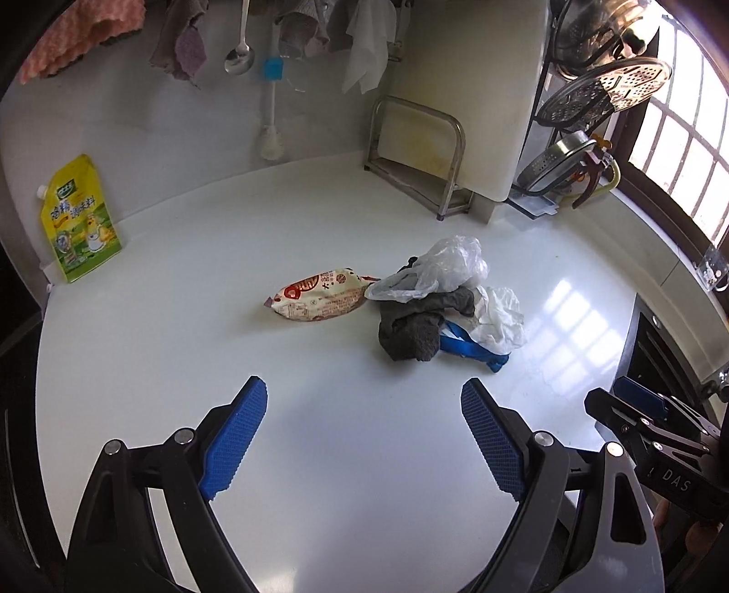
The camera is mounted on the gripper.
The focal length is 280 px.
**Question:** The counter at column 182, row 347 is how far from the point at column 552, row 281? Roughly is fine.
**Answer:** 50 centimeters.

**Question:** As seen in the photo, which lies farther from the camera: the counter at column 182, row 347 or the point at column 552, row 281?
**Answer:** The point at column 552, row 281.

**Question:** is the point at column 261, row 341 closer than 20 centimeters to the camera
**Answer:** No.

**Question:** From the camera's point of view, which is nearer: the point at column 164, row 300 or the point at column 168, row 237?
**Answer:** The point at column 164, row 300.

